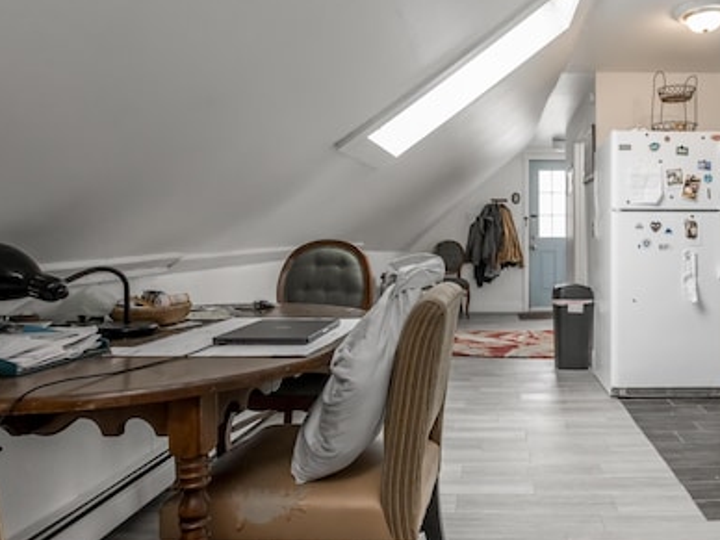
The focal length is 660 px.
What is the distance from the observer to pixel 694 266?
3804 millimetres

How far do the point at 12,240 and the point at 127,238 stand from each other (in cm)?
51

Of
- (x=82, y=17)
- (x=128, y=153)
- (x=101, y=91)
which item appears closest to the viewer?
(x=82, y=17)

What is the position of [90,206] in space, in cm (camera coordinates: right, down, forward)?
(-73, -17, 180)

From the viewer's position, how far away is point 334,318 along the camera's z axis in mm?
1905

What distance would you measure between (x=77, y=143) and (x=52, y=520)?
1052 mm

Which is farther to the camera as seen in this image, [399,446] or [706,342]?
[706,342]

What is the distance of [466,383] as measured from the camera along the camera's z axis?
14.2ft

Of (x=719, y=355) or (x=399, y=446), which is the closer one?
(x=399, y=446)

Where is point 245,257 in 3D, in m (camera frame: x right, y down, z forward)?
(-0.58, -0.07, 3.37)

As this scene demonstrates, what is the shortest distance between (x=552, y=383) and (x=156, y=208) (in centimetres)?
301

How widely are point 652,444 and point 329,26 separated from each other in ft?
7.63

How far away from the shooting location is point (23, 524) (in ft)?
5.64

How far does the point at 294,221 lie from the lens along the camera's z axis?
136 inches

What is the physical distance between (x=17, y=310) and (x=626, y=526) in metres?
1.98

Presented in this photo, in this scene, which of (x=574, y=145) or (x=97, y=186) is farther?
(x=574, y=145)

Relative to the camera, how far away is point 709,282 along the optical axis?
3.81 meters

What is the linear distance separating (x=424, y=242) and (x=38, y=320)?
6860mm

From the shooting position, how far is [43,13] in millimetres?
1110

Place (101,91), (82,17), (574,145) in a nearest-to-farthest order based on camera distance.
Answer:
(82,17), (101,91), (574,145)

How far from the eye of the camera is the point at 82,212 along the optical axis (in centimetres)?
180

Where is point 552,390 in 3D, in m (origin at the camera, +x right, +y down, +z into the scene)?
(1.20, 0.75, 4.06)

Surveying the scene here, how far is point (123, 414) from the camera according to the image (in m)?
1.12
